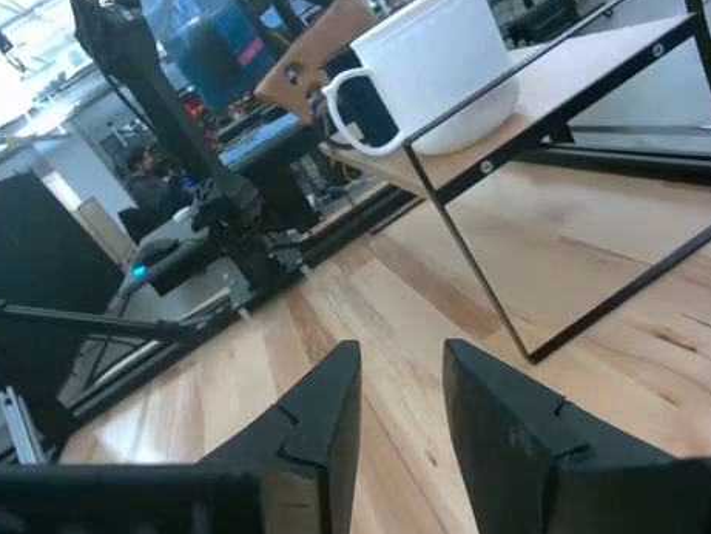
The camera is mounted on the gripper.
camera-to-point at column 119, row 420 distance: 26 inches
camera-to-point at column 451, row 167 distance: 12 inches
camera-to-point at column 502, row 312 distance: 14 inches
